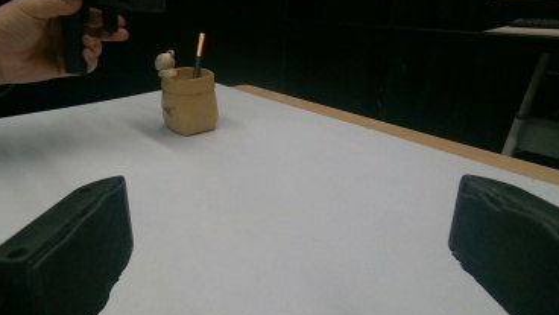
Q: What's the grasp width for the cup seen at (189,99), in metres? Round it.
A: 0.07
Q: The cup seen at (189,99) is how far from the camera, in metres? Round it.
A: 0.43
